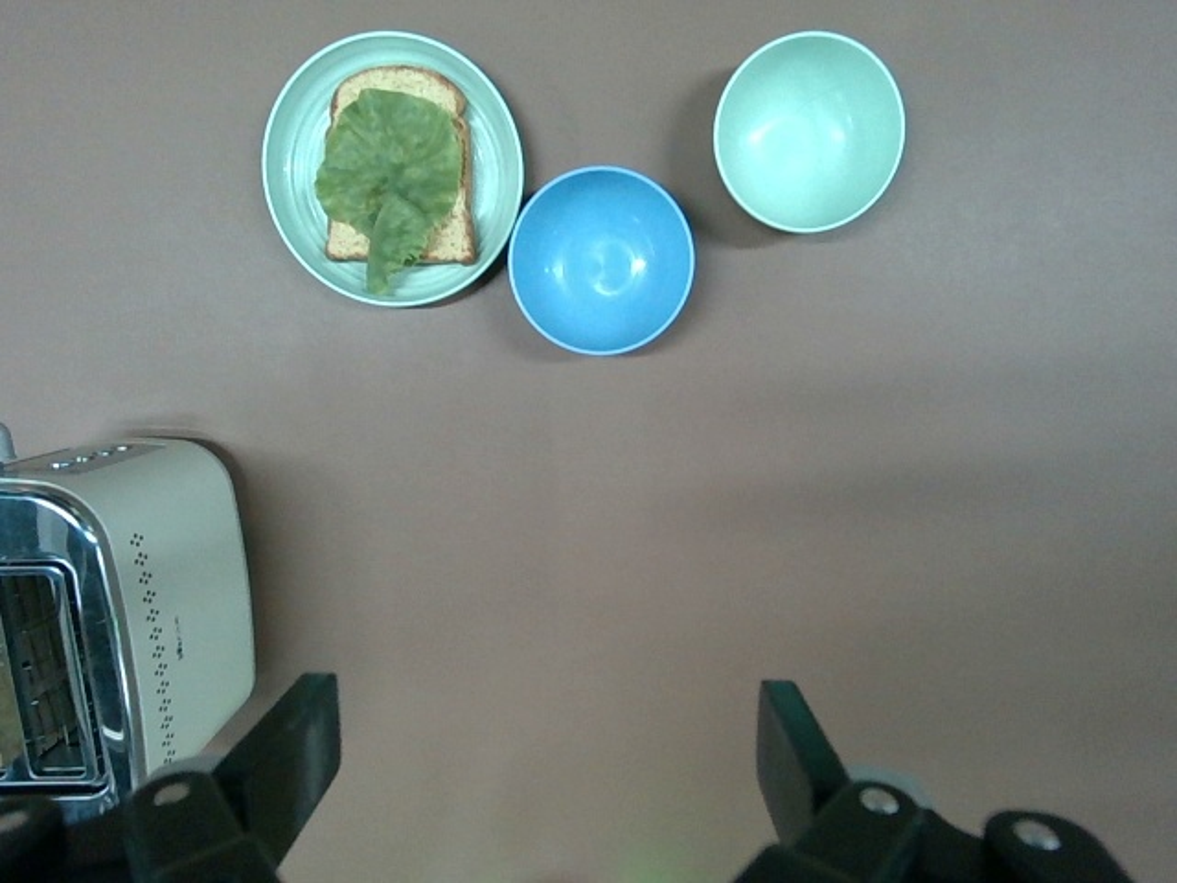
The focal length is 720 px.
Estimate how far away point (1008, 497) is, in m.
0.599
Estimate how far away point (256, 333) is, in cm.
58.1
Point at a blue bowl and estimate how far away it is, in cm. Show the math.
Position in the image: (602, 247)
Opposite edges: (601, 166), (601, 354)
Size in pixels = 354 - 166 = 188 px
Physical size ≈ 13.4 cm
Distance = focal length * physical size / size in pixels = 720 * 13.4 / 188 = 51.3 cm
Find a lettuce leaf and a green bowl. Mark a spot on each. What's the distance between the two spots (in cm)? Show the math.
Lettuce leaf: pixel (390, 173), depth ≈ 53.0 cm
Green bowl: pixel (811, 127), depth ≈ 53.8 cm
Difference in the image plane ≈ 32.0 cm
Depth difference = 53.8 - 53.0 = 0.8 cm
Straight-line distance = sqrt(difference in the image plane^2 + depth difference^2) = sqrt(32.0^2 + 0.8^2) = 32.0 cm
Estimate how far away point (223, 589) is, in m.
0.558
